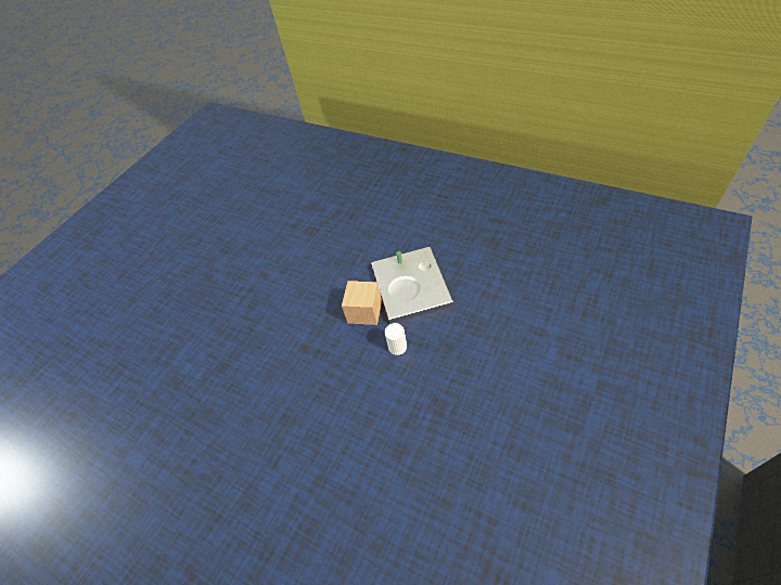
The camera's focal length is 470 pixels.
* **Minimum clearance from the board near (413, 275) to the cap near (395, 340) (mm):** 19 millimeters
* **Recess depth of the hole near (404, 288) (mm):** 5 millimeters
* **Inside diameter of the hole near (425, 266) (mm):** 13 millimeters
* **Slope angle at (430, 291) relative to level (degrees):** 0°
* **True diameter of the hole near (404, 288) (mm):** 33 millimeters
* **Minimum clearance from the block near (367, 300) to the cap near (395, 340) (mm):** 25 millimeters
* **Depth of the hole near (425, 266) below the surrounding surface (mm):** 7 millimeters
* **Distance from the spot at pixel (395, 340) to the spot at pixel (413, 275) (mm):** 90 millimeters
